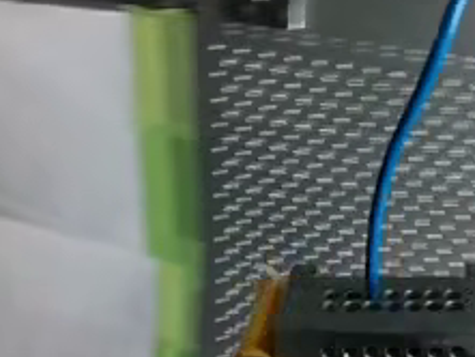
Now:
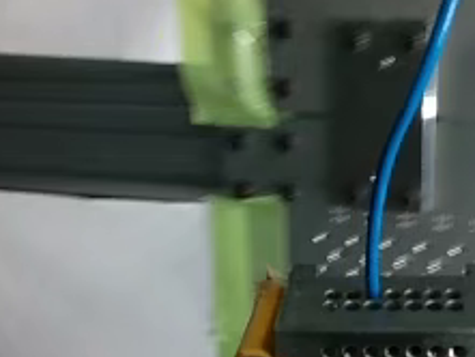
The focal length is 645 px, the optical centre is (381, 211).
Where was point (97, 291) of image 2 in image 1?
[31, 86]
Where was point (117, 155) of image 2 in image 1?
out of view
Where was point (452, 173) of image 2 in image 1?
[316, 0]
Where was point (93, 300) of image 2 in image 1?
[27, 93]
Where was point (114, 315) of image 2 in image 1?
[44, 107]
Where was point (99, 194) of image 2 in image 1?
[38, 3]
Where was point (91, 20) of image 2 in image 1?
out of view
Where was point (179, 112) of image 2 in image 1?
out of view
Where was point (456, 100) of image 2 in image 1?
out of view
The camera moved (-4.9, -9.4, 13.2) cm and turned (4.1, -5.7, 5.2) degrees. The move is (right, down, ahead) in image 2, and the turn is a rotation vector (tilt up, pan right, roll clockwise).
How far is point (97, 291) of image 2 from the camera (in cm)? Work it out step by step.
Same point in image 1: (31, 86)
Lens distortion: small
Without the rotation = (31, 86) rotated by (-4.1, 5.7, -5.2) degrees = (106, 165)
Shift in y = 165 - 291 = -126 px
Pixels from centre = 165 - 211 = -46 px
Depth = (focal length * move down - pixels from centre * move ahead) / shift = (645 * (-9.4) - (-46) * 13.2) / (-126) = (-6063 - (-607.2)) / (-126) = -5455.8 / (-126) = 43.3 cm
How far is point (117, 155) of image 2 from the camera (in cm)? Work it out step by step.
Same point in image 1: out of view, so can't triangulate
Depth ~ 41.3 cm
